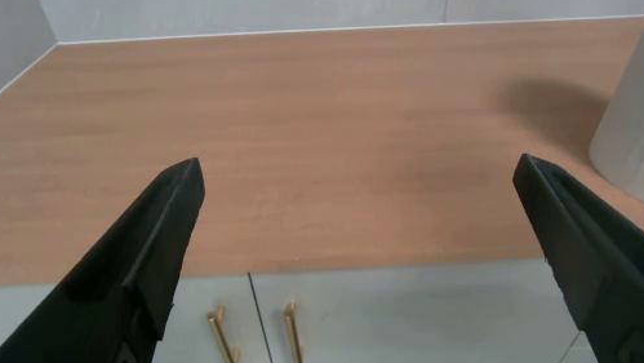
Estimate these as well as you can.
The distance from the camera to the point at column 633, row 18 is 34.5 inches.
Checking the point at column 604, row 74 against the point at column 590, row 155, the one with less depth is the point at column 590, row 155.
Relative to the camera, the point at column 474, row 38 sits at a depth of 32.1 inches.
